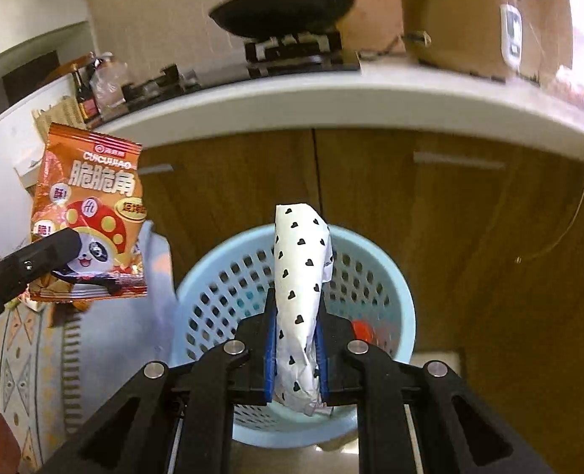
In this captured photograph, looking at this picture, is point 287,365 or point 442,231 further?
point 442,231

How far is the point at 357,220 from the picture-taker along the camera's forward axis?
1.312 ft

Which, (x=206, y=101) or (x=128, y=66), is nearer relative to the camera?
(x=206, y=101)

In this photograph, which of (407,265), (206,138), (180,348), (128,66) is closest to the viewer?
(180,348)

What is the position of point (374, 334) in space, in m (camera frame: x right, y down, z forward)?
(0.108, 0.130, 0.316)

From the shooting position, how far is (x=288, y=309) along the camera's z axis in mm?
90

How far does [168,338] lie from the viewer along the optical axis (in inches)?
8.96

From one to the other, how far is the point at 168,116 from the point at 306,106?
19.4cm

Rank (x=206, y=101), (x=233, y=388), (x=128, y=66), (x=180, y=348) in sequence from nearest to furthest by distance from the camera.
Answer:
1. (x=233, y=388)
2. (x=180, y=348)
3. (x=206, y=101)
4. (x=128, y=66)

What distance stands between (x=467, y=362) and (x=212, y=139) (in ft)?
2.90

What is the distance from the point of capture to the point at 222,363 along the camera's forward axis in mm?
69

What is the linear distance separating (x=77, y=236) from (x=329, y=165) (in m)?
0.30

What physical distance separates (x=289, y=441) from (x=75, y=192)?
0.23 meters

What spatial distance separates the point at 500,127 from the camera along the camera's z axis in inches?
8.64

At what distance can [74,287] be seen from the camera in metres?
0.11

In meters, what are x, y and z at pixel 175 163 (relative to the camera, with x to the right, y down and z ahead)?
(-0.192, -0.120, 0.386)

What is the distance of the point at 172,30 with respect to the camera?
0.65 m

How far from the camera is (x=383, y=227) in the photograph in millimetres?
398

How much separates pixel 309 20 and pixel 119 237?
471 mm

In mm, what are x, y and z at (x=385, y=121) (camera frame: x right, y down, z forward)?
(106, -133, 264)

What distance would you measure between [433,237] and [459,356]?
0.58 metres

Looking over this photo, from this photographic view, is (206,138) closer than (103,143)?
No

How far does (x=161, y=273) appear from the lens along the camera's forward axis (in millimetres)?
276
